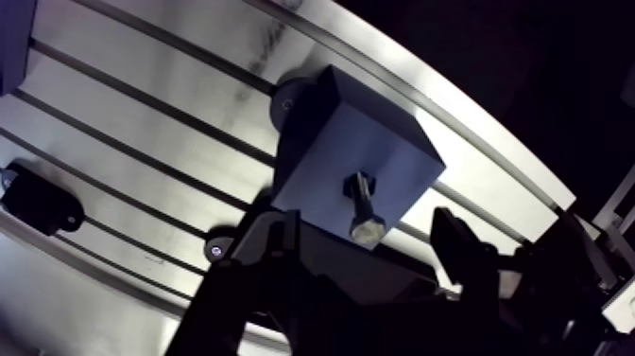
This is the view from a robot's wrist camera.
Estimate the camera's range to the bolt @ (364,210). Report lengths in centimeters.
Roughly 18.1 cm

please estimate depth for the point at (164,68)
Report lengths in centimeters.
Roughly 23.2 cm

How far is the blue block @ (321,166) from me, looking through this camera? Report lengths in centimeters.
Roughly 19.6 cm

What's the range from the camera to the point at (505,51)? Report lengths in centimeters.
Roughly 110.4 cm

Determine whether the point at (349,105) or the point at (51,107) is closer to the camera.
The point at (349,105)

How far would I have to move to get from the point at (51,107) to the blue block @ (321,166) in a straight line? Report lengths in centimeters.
Roughly 23.7 cm

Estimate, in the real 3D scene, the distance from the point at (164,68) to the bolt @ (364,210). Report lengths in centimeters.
Roughly 16.6 cm

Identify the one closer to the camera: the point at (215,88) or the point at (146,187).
The point at (215,88)

